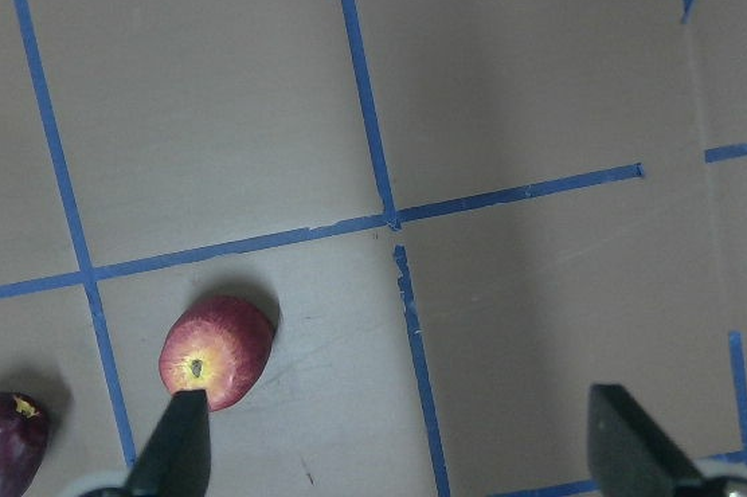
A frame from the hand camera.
Query: After turning this image 90 degrees to the left, is the red apple in the bottom or top half?
Result: bottom
Query: Answer true or false: in the wrist camera view, the gripper is to the right of the red apple.
Result: true
